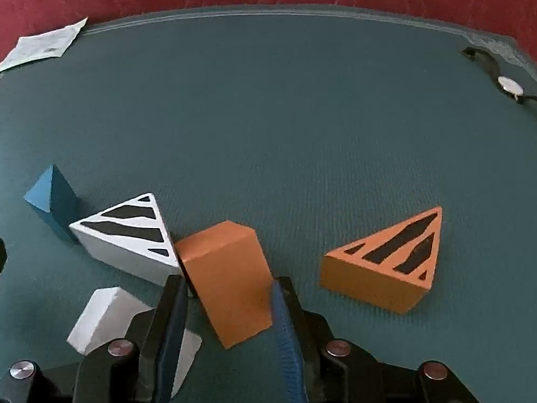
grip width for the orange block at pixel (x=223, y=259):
1 inch.
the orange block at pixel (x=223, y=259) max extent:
2 inches.
